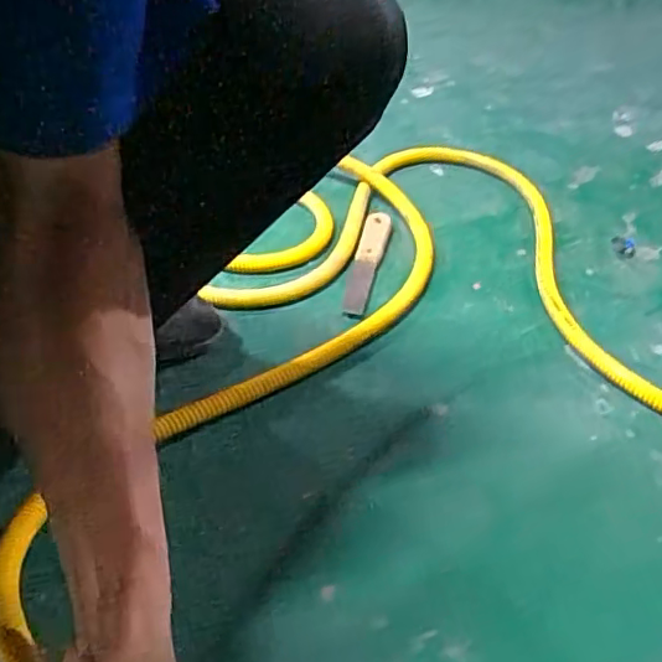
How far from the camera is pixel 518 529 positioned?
567mm

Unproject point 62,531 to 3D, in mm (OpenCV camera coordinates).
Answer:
(-132, 99, 341)

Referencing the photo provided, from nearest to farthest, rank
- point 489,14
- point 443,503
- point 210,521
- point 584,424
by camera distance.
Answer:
point 210,521 < point 443,503 < point 584,424 < point 489,14

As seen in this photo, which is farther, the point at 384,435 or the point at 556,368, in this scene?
the point at 556,368

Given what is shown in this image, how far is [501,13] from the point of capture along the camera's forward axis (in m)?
1.54

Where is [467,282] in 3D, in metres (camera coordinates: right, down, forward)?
(0.154, -0.055, 0.775)

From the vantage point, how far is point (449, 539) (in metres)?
0.55

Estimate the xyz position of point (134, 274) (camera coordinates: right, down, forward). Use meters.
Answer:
(-0.104, -0.030, 0.367)

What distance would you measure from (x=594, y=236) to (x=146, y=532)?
0.68 metres

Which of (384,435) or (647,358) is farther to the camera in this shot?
(647,358)

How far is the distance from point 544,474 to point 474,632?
16.4cm

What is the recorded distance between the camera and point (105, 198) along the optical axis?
0.36 metres

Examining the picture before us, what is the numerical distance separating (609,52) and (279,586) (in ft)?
4.29

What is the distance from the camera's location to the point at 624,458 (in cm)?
60.9

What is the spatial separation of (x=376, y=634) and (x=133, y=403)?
0.25 metres

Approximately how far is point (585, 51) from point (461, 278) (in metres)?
0.89

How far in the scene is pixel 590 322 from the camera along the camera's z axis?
0.71m

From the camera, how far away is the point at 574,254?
2.734ft

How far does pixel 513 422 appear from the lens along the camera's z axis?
0.64 m

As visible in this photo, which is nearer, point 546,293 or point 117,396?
point 117,396

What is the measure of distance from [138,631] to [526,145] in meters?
0.90

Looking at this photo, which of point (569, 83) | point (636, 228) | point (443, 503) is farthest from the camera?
point (569, 83)

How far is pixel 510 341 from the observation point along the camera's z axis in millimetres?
715
